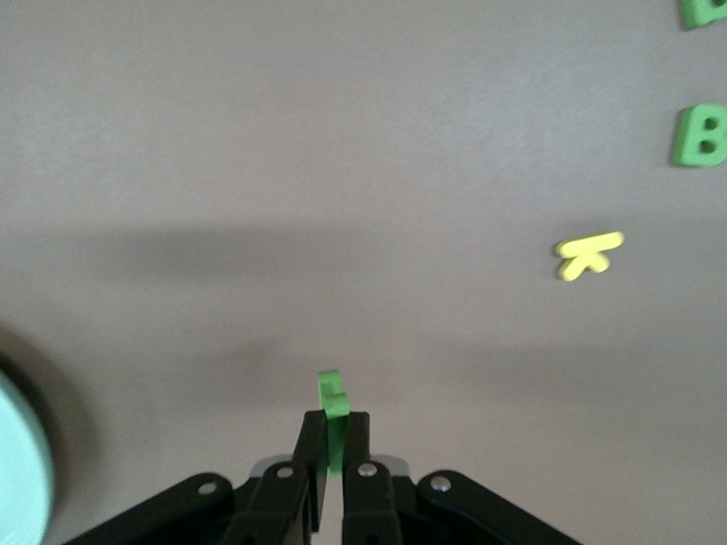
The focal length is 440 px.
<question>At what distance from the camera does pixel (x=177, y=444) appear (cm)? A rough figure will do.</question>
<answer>I'd say 27 cm.</answer>
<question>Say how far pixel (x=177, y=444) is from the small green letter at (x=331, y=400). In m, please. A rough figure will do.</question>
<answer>Around 0.17 m.</answer>
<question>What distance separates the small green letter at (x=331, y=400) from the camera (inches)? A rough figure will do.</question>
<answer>About 6 in from the camera.</answer>
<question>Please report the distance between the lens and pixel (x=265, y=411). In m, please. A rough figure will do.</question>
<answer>Approximately 0.27 m.</answer>
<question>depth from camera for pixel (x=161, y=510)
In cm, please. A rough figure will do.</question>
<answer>Roughly 10 cm.</answer>
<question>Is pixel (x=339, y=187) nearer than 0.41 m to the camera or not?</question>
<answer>yes</answer>
